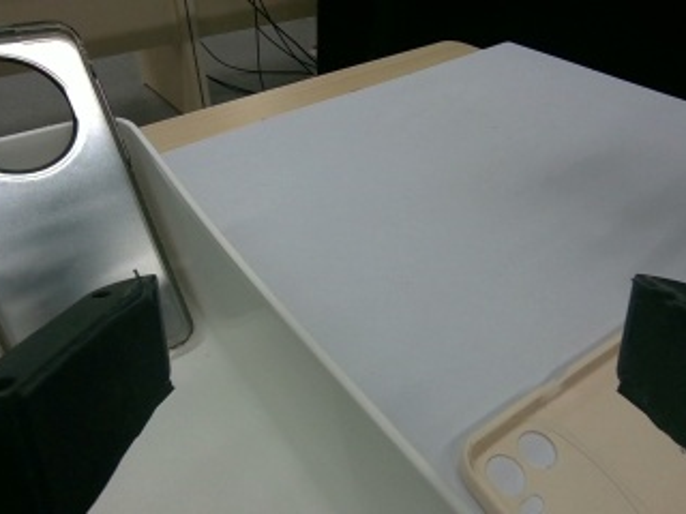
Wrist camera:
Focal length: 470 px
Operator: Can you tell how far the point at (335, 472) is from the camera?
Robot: 169 millimeters
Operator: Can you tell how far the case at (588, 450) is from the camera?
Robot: 215 millimeters
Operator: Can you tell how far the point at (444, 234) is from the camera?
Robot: 332 millimeters
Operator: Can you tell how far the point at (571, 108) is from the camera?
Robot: 485 millimeters
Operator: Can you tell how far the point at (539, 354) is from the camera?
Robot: 256 millimeters
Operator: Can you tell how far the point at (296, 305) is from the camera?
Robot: 278 millimeters
